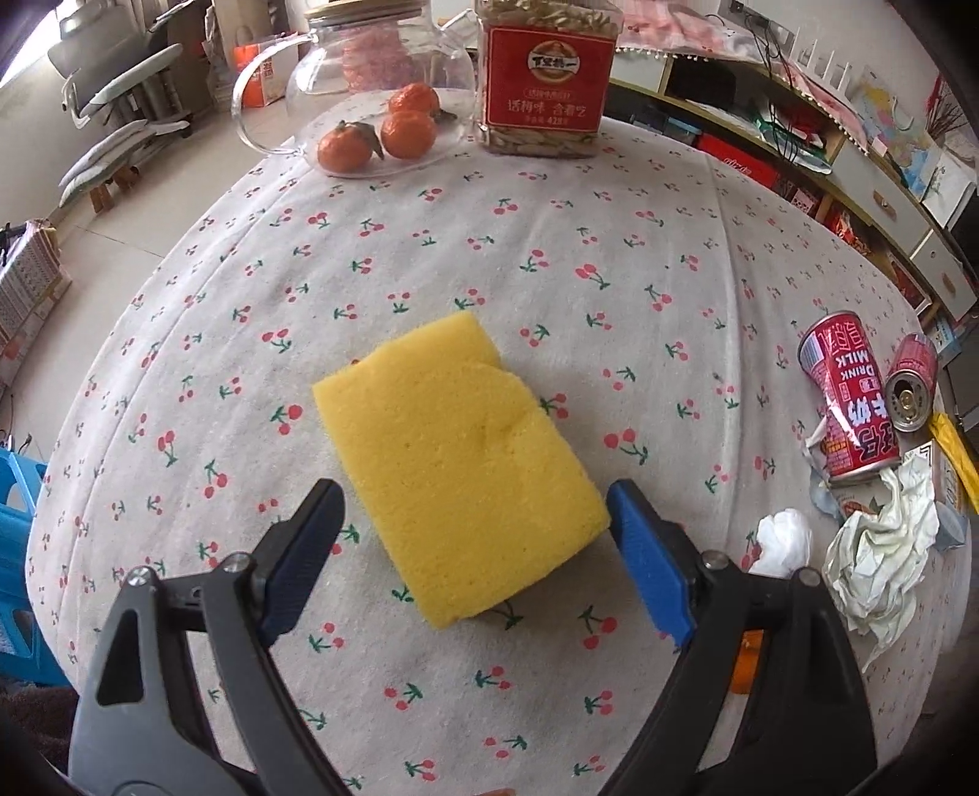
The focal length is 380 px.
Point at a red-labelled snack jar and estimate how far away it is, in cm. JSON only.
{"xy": [545, 80], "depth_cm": 17.6}
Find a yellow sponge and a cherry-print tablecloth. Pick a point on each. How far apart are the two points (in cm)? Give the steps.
Yellow sponge: at (456, 463), depth ≈ 10.3 cm
Cherry-print tablecloth: at (551, 258), depth ≈ 18.1 cm
Gap in the image plane ≈ 9.7 cm
Depth gap = 18.1 − 10.3 = 7.8 cm
Distance = √(gap in the image plane² + depth gap²) = √(9.7² + 7.8²) = 12.4 cm
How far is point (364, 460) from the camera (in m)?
0.10
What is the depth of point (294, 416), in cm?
14.0
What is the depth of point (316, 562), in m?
0.09
